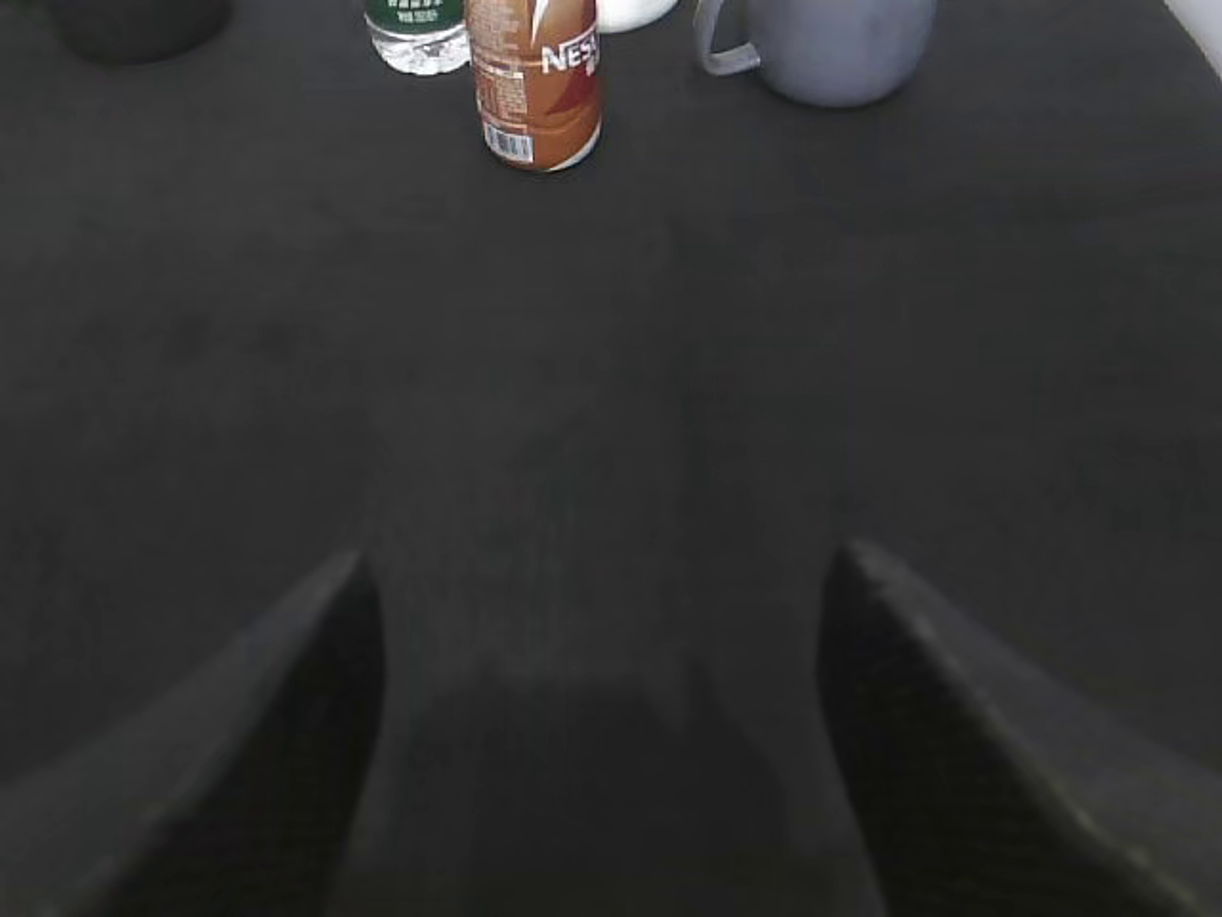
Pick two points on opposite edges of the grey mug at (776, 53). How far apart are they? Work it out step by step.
Real span ≈ 9.2 cm
Opposite edges: (697, 53), (923, 53)
Apparent span = 923 - 697 = 226 px
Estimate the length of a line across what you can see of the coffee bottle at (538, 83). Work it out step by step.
Real span ≈ 4.6 cm
Opposite edges: (476, 88), (600, 80)
Apparent span = √((600 - 476)² + (88 - 80)²) = 124 px
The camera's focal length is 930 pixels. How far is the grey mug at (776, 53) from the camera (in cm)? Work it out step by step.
Depth = focal length · real span / apparent span = 930 · 9.2 / 226 = 37.9 cm
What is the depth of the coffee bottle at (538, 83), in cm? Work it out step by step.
Depth = focal length · real span / apparent span = 930 · 4.6 / 124 = 34.5 cm
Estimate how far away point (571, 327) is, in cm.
32.6
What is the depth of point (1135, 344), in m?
0.310
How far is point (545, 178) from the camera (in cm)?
37.6
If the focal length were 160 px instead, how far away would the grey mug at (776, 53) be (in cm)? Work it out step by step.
Depth = focal length · real span / apparent span = 160 · 9.2 / 226 = 6.5 cm
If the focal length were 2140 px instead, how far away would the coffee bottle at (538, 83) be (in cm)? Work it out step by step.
Depth = focal length · real span / apparent span = 2140 · 4.6 / 124 = 79.4 cm
